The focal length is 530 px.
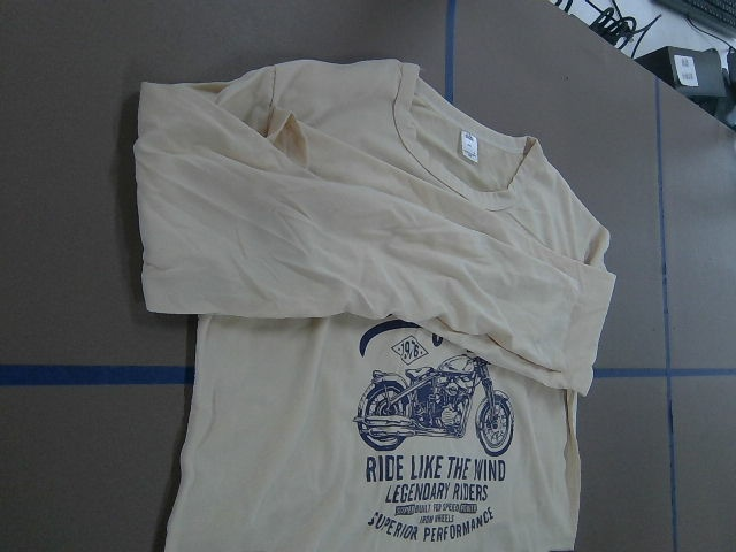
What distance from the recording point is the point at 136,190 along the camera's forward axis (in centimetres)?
30.3

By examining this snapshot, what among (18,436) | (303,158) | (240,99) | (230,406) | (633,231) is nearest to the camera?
(18,436)

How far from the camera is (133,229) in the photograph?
30.1 centimetres

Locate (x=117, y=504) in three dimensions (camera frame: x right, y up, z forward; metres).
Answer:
(-0.132, -0.118, 0.281)

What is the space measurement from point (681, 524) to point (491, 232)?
1.568 feet

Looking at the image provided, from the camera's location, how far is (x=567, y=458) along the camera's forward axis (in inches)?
20.59

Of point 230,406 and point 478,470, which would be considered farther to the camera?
point 478,470

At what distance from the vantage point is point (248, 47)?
0.36 m

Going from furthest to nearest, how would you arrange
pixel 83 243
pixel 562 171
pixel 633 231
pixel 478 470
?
1. pixel 633 231
2. pixel 562 171
3. pixel 478 470
4. pixel 83 243

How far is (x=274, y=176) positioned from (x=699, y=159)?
72.9cm

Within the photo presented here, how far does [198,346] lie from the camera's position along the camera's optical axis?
31.4cm

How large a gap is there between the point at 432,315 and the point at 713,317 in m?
0.58

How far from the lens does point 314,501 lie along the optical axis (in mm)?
349

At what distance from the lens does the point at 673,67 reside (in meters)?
0.86

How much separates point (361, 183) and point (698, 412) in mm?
608

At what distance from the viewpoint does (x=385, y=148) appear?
42.1 centimetres

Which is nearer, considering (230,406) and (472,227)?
(230,406)

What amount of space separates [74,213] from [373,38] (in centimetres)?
26.3

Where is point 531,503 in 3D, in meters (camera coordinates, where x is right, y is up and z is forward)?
(0.147, -0.202, 0.482)

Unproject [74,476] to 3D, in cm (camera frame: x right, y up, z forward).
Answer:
(-14.9, -10.0, 27.0)

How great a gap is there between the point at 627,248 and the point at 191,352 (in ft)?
1.75

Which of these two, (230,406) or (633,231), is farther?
(633,231)

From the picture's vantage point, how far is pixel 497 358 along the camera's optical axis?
0.46 metres
